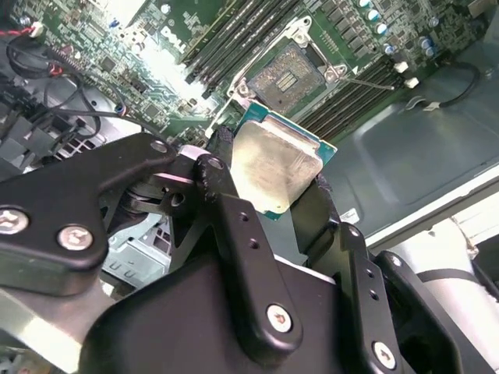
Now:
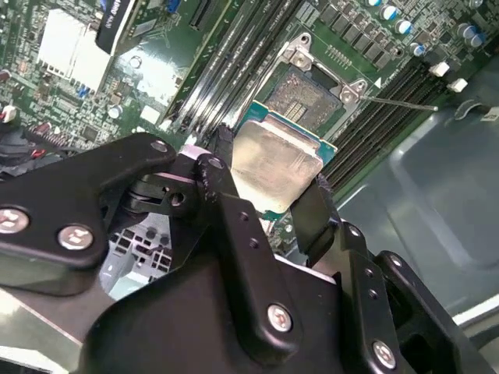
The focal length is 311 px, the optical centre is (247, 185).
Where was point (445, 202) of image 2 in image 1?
[388, 165]
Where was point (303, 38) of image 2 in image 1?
[305, 21]
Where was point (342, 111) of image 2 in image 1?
[324, 88]
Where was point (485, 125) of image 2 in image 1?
[426, 115]
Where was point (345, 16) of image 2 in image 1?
[340, 10]
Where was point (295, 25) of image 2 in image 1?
[301, 8]
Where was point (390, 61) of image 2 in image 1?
[366, 54]
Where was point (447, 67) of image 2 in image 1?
[407, 66]
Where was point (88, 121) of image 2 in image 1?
[109, 52]
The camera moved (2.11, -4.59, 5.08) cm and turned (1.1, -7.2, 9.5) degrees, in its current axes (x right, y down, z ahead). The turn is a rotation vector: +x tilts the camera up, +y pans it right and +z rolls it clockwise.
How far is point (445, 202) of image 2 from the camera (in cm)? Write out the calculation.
Same point in image 1: (388, 165)
Lens distortion: small
With the camera's turn undone = (388, 165) rotated by (-1.1, 7.2, -9.5) degrees = (432, 142)
Disparity in y = 142 − 202 = -60 px
Pixels from centre = 142 − 185 = -43 px
Depth = (focal length × move down − pixels from centre × move ahead) ÷ disparity = (311 × (-4.59) − (-43) × 5.08) ÷ (-60) = (-1427.49 − (-218.44)) ÷ (-60) = -1209.05 ÷ (-60) = 20.2 cm
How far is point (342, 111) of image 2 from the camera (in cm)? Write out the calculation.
Same point in image 1: (324, 88)
Lens distortion: small
With the camera's turn undone = (324, 88) rotated by (-1.1, 7.2, -9.5) degrees = (349, 76)
Disparity in y = 76 − 111 = -35 px
Pixels from centre = 76 − 185 = -109 px
Depth = (focal length × move down − pixels from centre × move ahead) ÷ disparity = (311 × (-4.59) − (-109) × 5.08) ÷ (-35) = (-1427.49 − (-553.72)) ÷ (-35) = -873.77 ÷ (-35) = 25.0 cm
